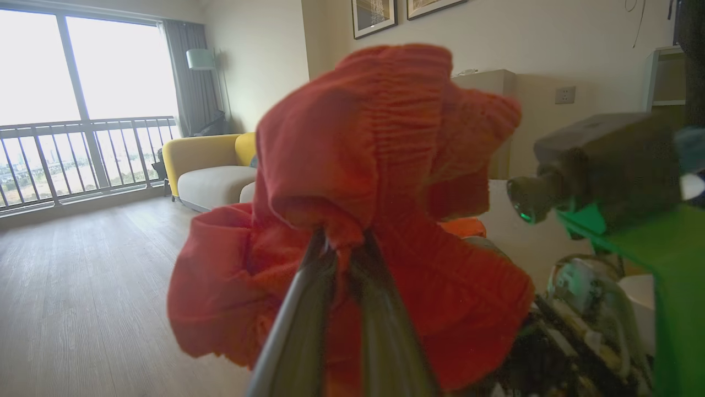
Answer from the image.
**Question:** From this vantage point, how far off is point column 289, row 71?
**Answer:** 2.38 m

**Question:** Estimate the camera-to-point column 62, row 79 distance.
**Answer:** 2.39 m

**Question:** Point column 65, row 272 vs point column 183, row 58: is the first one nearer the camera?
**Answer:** yes

